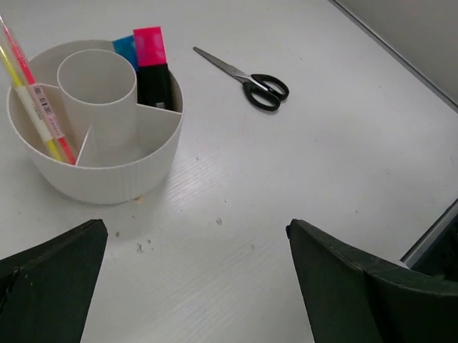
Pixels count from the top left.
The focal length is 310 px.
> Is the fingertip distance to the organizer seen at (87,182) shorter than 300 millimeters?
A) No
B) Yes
B) Yes
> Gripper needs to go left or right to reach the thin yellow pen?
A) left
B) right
A) left
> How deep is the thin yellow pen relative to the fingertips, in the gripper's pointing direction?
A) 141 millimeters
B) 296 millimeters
A) 141 millimeters
